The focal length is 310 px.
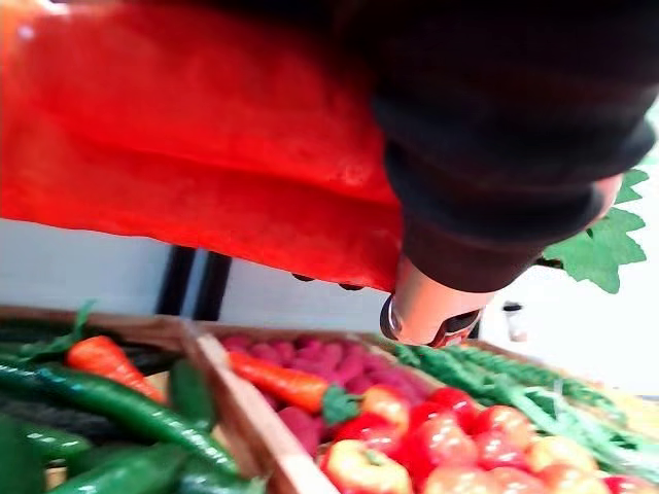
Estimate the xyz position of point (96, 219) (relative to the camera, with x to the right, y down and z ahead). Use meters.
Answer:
(-0.073, -0.011, 0.095)

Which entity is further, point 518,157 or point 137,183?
point 137,183

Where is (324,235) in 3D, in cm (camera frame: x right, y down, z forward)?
(-0.4, -0.7, 9.6)

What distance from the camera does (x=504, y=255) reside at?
0.072m

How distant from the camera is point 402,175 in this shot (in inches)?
2.73

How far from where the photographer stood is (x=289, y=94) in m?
0.073

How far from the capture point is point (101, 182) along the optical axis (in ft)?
0.290

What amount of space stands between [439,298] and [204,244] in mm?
74

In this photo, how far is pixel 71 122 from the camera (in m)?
0.080

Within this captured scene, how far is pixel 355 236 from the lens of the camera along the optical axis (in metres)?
0.097

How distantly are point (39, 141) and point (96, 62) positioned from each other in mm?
29

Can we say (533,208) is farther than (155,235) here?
No

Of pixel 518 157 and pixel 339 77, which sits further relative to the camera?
pixel 339 77

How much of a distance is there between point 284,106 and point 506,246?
5.9cm

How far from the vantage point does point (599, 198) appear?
6.0cm

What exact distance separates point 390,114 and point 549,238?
40 mm

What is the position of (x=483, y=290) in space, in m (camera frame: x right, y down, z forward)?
(0.037, 0.009, 0.080)

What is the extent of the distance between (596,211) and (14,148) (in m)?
0.138

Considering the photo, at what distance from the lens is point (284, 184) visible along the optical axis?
9.3 centimetres

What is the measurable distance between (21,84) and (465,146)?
10.4cm

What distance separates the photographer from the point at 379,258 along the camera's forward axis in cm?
9.9
